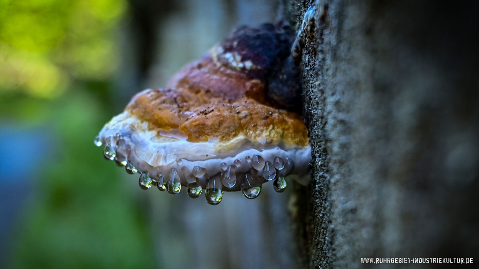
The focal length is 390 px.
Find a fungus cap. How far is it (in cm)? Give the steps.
Location: (218, 122)
Edges: (106, 158), (298, 87)
Size in pixels = sqrt((298 - 106)^2 + (158 - 87)^2) = 205 px
Actual size: about 6.3 cm
Distance = focal length * actual size / size in pixels = 390 * 6.3 / 205 = 12.0 cm
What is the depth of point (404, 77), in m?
0.08
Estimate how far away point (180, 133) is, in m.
0.12
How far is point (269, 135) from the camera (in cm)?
11.1
